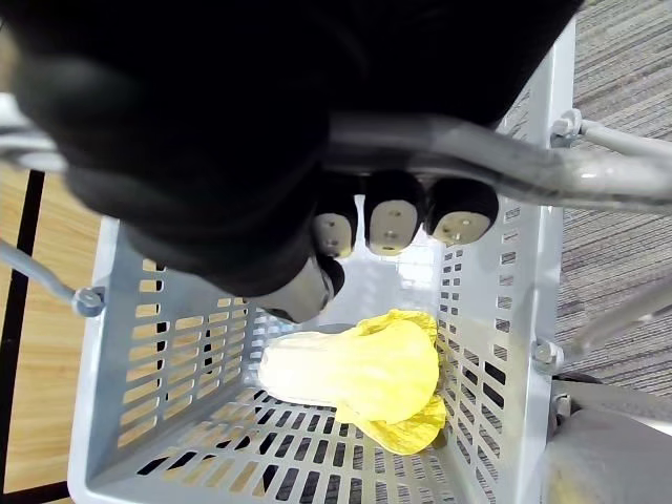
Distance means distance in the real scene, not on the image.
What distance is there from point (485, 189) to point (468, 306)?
0.615 feet

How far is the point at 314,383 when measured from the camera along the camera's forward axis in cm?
30.8

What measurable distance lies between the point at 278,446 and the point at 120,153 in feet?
0.893

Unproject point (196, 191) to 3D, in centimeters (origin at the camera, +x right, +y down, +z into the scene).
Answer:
(-2.1, -1.2, 5.2)

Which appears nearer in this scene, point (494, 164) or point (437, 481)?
point (494, 164)

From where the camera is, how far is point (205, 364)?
0.984 ft

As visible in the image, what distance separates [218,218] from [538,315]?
161 millimetres

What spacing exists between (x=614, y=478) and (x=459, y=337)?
142 mm

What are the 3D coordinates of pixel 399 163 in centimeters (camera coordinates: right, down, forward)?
(1.7, -2.4, 7.6)

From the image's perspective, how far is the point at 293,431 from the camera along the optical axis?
281 mm

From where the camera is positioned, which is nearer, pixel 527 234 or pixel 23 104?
pixel 23 104

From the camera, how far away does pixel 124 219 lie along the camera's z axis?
5.7 cm

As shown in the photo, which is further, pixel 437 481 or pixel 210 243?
pixel 437 481

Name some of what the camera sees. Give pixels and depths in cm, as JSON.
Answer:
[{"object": "basket", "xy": [168, 369], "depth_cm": 26.0}]

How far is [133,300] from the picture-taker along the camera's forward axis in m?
0.226

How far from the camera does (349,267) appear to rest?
364 millimetres

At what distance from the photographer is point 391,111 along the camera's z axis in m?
0.068

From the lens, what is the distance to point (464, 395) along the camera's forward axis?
9.28 inches
